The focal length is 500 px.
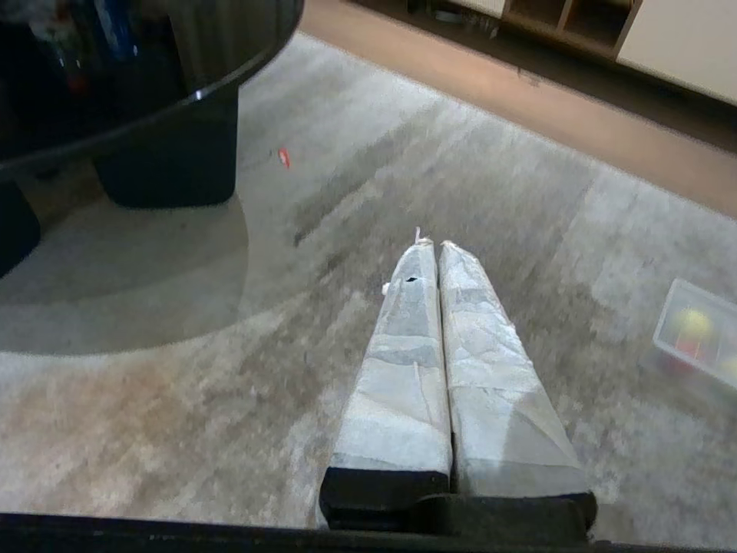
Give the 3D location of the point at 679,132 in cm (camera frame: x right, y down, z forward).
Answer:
(87.5, -40.7, 136.8)

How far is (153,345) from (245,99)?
0.721 metres

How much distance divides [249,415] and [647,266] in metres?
0.835

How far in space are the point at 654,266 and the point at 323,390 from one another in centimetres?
73.3

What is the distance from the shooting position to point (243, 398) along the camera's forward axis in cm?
76.6

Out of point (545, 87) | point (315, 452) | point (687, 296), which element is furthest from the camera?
point (545, 87)

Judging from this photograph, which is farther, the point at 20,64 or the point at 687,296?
the point at 687,296

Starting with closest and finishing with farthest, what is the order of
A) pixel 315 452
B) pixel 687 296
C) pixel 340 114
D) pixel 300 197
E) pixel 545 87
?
pixel 315 452 → pixel 687 296 → pixel 300 197 → pixel 340 114 → pixel 545 87

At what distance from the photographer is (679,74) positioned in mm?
1336

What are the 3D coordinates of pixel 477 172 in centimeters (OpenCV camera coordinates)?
(25.6, -24.5, 116.8)

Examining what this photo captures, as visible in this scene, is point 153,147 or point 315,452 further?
point 153,147

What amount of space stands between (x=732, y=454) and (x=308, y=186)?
36.06 inches

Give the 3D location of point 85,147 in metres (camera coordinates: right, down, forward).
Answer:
(-0.255, -0.116, 0.459)

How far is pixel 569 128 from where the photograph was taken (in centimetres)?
133.9

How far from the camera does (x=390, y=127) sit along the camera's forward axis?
4.119ft

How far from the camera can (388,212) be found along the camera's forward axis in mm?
1054

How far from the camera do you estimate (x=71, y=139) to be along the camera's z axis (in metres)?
0.464

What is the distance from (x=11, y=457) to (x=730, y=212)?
4.914ft

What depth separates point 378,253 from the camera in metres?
0.977

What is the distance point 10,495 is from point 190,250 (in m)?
0.461

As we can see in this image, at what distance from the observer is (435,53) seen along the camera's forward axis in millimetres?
1544

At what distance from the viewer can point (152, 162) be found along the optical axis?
2.999ft

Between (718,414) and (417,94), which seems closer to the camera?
(718,414)
